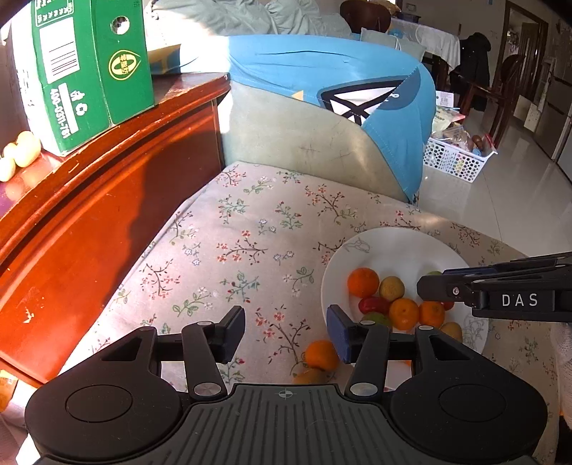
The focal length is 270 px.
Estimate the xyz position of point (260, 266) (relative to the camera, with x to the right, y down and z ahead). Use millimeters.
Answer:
(-30, 22, 303)

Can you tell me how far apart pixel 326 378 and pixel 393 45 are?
1.841 meters

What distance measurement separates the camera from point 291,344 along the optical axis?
24.2cm

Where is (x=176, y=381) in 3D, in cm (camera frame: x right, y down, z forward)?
(-10.3, 12.5, 21.1)

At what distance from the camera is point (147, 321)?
250 mm

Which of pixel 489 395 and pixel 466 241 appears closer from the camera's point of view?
pixel 489 395

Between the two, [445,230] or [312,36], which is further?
[445,230]

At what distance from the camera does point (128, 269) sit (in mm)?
290

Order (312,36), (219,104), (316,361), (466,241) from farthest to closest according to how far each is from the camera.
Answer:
1. (219,104)
2. (466,241)
3. (312,36)
4. (316,361)

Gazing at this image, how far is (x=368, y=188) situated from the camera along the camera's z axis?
38.1 cm

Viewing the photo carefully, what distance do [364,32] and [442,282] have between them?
190.1 centimetres

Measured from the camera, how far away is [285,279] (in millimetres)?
290

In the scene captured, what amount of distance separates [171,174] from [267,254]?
0.168 meters

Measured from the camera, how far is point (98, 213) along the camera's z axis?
0.749ft

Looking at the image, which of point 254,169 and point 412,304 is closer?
point 412,304

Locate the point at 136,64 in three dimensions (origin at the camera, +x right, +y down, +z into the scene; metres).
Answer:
(-0.141, -0.172, 0.177)

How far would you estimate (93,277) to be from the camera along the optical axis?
0.789ft

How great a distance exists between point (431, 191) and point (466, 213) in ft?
0.613

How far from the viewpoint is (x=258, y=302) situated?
273mm

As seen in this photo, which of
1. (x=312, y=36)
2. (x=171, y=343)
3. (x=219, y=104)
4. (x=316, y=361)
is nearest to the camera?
(x=171, y=343)

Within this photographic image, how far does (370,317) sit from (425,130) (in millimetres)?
252

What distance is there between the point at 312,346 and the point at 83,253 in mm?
249

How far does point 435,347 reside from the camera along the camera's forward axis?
0.260 ft
